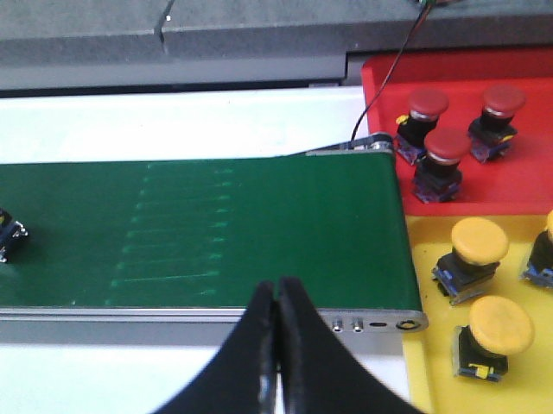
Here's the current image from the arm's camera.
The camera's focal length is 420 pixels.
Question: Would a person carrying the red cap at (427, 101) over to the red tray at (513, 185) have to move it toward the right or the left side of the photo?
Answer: right

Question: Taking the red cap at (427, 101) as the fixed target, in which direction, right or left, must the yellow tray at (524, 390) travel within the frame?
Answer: left

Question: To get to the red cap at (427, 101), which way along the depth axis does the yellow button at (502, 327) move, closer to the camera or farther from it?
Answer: farther

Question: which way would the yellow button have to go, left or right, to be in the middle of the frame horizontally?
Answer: left

